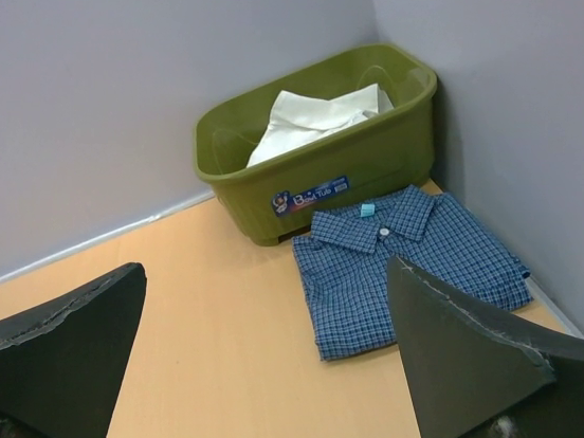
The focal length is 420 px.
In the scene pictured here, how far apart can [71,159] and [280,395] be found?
0.609 meters

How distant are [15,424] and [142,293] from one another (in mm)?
71

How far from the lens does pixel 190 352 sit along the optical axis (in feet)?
1.931

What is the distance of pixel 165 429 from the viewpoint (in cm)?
51.2

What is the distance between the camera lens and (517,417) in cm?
6.9

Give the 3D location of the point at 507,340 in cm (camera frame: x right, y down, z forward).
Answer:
(3.9, 2.2, 7.7)

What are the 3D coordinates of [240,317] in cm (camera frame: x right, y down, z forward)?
(-7.5, 14.4, 60.9)

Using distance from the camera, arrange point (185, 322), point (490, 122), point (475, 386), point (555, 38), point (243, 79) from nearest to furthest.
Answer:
point (475, 386) → point (555, 38) → point (490, 122) → point (185, 322) → point (243, 79)

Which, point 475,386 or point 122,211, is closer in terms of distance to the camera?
point 475,386

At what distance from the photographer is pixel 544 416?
0.063 metres

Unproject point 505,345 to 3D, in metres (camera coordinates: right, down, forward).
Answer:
(0.037, 0.022, 0.074)

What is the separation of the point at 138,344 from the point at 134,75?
460 mm

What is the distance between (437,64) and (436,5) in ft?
0.260

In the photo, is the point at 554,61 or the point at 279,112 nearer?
the point at 554,61

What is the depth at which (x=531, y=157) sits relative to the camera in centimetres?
43.9

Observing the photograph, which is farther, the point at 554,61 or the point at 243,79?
the point at 243,79

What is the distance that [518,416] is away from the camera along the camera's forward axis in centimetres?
6.9

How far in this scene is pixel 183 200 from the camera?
0.900 meters

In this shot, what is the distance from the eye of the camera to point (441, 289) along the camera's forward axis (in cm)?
11.1

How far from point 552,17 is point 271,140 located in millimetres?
504

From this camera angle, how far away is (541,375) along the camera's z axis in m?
0.063

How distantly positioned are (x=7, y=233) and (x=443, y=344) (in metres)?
1.000

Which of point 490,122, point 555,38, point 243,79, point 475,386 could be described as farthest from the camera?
point 243,79
